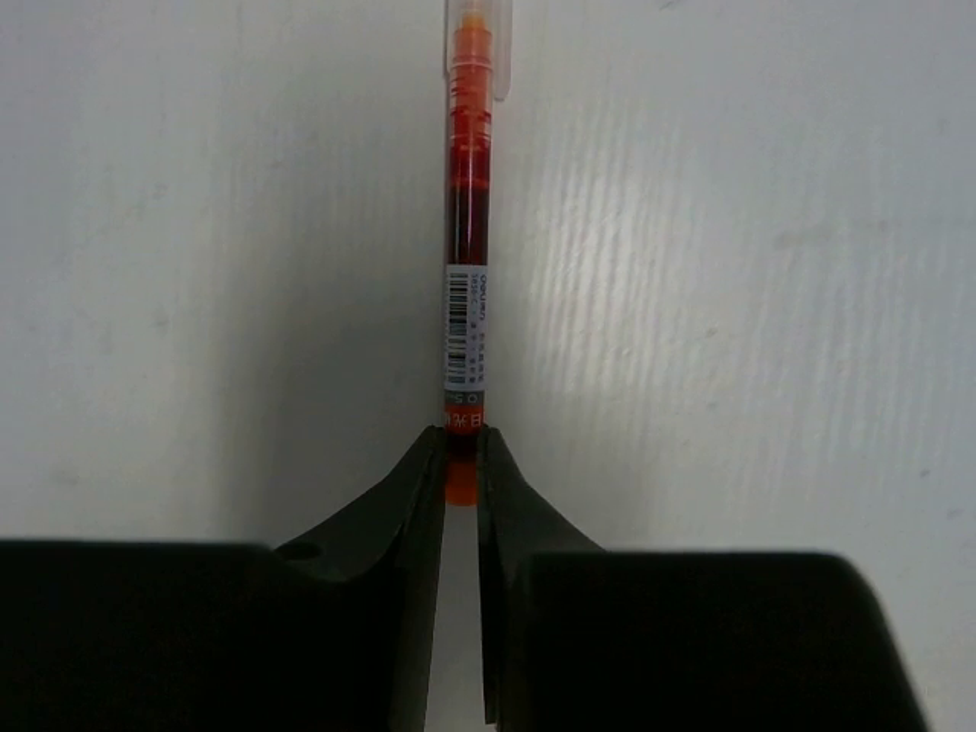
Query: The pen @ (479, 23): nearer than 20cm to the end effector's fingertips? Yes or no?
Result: yes
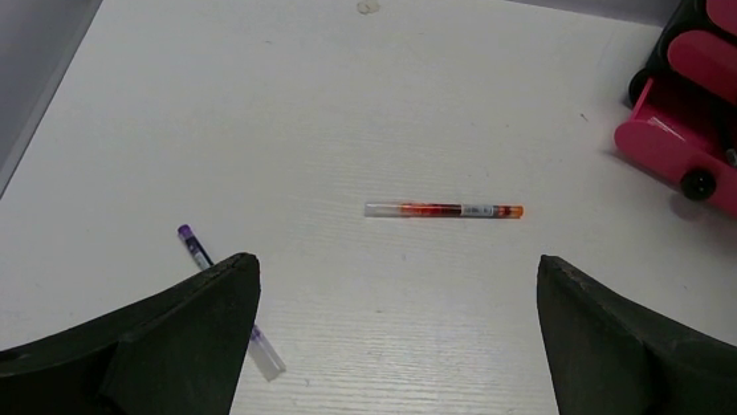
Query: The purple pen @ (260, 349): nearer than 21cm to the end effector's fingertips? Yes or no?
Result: no
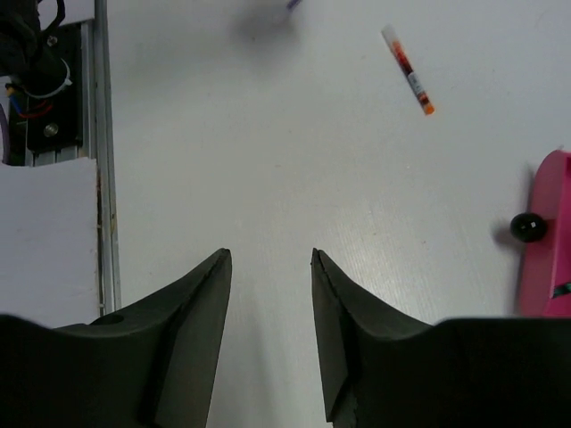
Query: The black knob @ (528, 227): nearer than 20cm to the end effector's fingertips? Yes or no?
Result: no
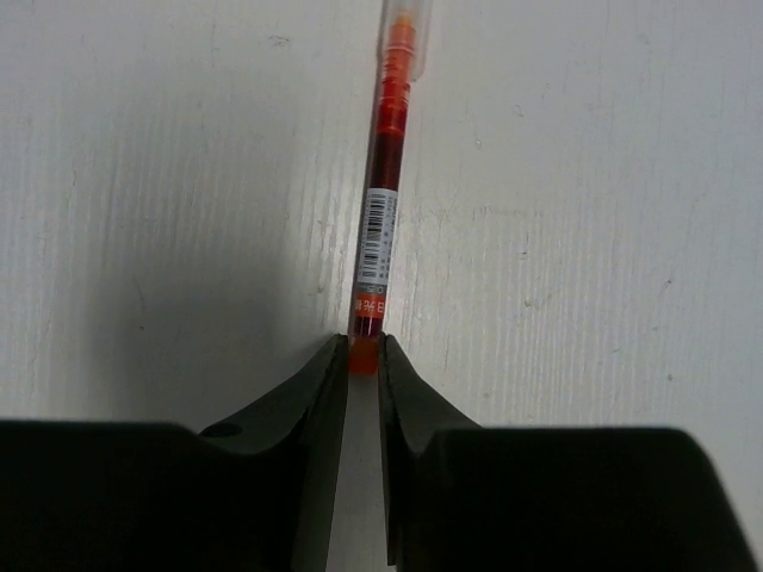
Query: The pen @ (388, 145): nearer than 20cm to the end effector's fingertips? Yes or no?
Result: yes
